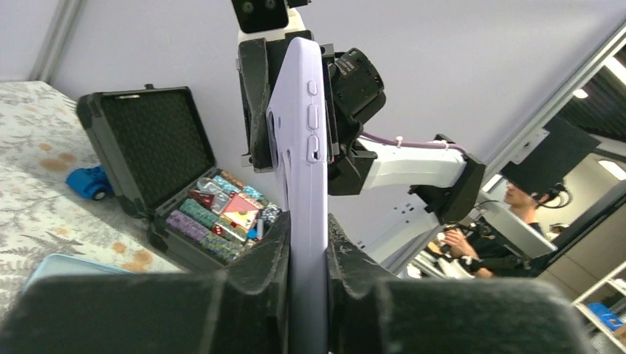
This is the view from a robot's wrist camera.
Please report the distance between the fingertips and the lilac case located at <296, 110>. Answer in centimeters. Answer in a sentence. The lilac case located at <296, 110> lies roughly 5.1 cm from the fingertips.
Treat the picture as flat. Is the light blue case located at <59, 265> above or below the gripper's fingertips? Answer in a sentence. The light blue case located at <59, 265> appears below the gripper's fingertips in the picture.
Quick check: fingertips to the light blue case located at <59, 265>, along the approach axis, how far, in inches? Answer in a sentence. Projected onto the approach axis, the distance from the fingertips to the light blue case located at <59, 265> comes to 4.0 in.
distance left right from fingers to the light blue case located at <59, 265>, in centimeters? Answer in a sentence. The lateral offset of the light blue case located at <59, 265> from the gripper fingertips is 34.1 cm to the left.
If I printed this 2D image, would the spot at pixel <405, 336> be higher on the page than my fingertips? No.
